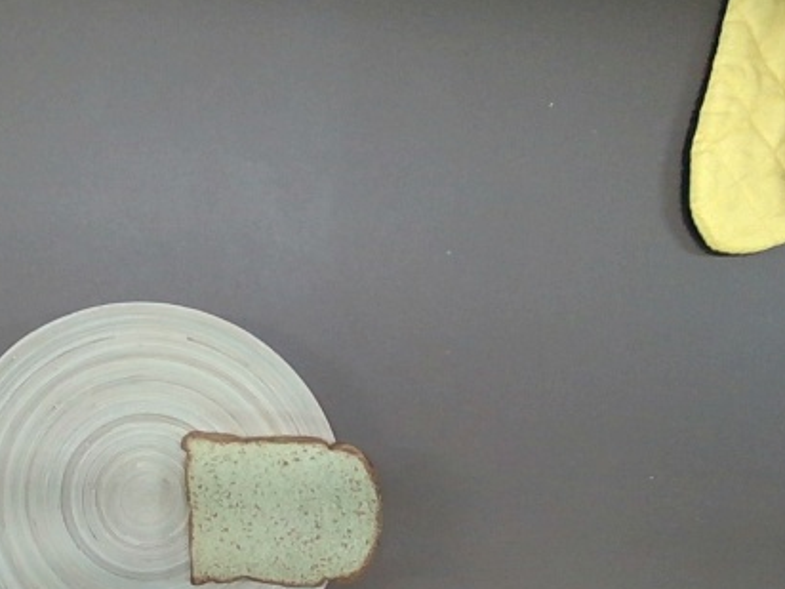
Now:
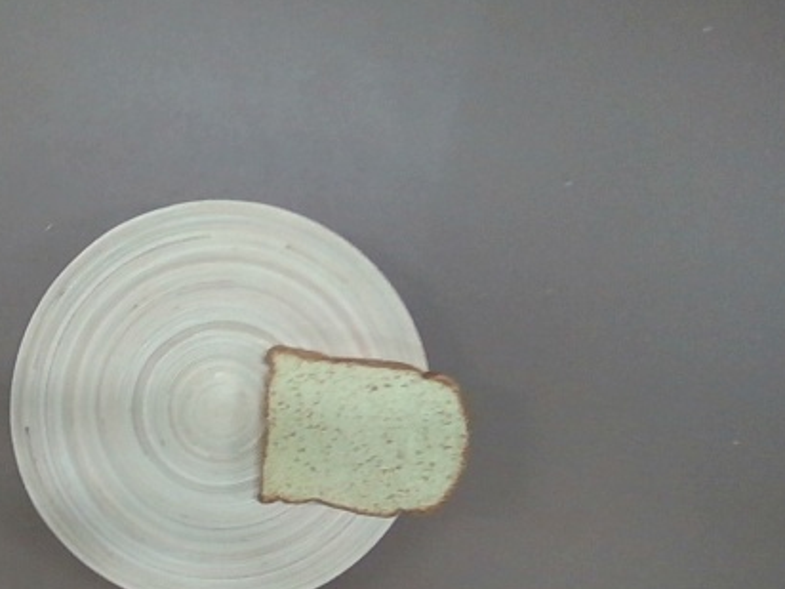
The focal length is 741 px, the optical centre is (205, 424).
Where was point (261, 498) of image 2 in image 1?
[194, 580]
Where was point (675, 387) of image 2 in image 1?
[581, 433]
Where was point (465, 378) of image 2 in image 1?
[373, 445]
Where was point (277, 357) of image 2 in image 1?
[191, 443]
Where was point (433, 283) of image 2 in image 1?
[335, 357]
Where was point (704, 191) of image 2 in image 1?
[575, 248]
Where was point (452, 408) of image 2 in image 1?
[360, 475]
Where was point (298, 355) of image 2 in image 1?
[210, 439]
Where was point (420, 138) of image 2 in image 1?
[304, 226]
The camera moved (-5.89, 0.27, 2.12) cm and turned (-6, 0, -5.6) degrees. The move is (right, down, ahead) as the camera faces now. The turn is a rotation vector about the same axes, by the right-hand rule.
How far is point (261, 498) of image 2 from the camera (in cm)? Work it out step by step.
Match in image 1: (194, 580)
Lens distortion: small
Corrected for the turn = (194, 580) rotated by (6, 0, 5.6) degrees = (183, 499)
Parallax in x = 183 - 261 = -78 px
Pixels from centre = 183 - 205 = -22 px
Depth = (focal length * move right - pixels from centre * move ahead) / parallax = (741 * (-5.89) - (-22) * 2.12) / (-78) = (-4364.49 - (-46.64)) / (-78) = -4317.85 / (-78) = 55.4 cm
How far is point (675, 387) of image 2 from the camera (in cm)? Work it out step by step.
Match in image 1: (581, 433)
Lens distortion: small
Corrected for the turn = (581, 433) rotated by (6, 0, 5.6) degrees = (583, 392)
Parallax in x = 583 - 675 = -92 px
Pixels from centre = 583 - 205 = 378 px
Depth = (focal length * move right - pixels from centre * move ahead) / parallax = (741 * (-5.89) - 378 * 2.12) / (-92) = (-4364.49 - 801.36) / (-92) = -5165.85 / (-92) = 56.2 cm
